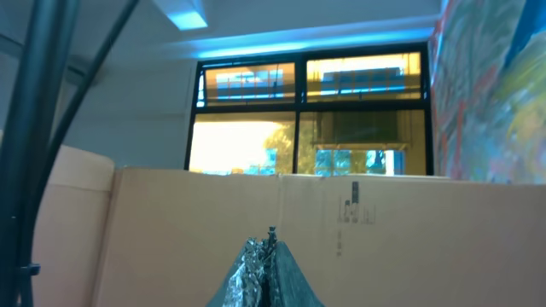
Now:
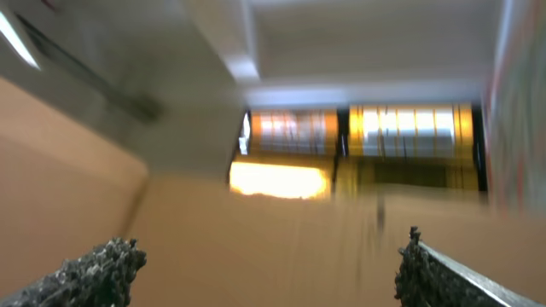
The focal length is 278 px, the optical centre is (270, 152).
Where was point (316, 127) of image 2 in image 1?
[274, 77]
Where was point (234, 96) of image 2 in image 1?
[181, 49]
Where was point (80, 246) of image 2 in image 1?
[62, 253]
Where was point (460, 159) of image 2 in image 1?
[409, 99]
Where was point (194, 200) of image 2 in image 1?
[173, 191]
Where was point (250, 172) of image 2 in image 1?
[212, 130]
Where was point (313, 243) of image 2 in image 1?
[296, 221]
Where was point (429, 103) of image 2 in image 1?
[381, 48]
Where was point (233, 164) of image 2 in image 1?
[192, 123]
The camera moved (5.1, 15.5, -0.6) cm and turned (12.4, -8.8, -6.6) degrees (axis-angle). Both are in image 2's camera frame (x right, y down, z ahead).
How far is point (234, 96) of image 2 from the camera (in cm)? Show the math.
Match in image 1: (181, 49)
Lens distortion: small
With the camera's turn undone = (181, 49) rotated by (-12.4, 8.8, 6.6) degrees = (238, 109)
Disparity in y = 109 − 96 = 13 px
Pixels from centre = 109 − 152 = -43 px
Depth = (focal length × move down − pixels from centre × move ahead) ÷ disparity = (278 × 15.5 − (-43) × (-0.6)) ÷ 13 = (4309 − 25.8) ÷ 13 = 4283.2 ÷ 13 = 329.5 cm
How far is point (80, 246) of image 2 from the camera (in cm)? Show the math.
Match in image 1: (62, 253)
Lens distortion: small
With the camera's turn undone = (62, 253) rotated by (-12.4, 8.8, 6.6) degrees = (94, 290)
Disparity in y = 290 − 246 = 44 px
Pixels from centre = 290 − 152 = 138 px
Depth = (focal length × move down − pixels from centre × move ahead) ÷ disparity = (278 × 15.5 − 138 × (-0.6)) ÷ 44 = (4309 − (-82.8)) ÷ 44 = 4391.8 ÷ 44 = 99.8 cm
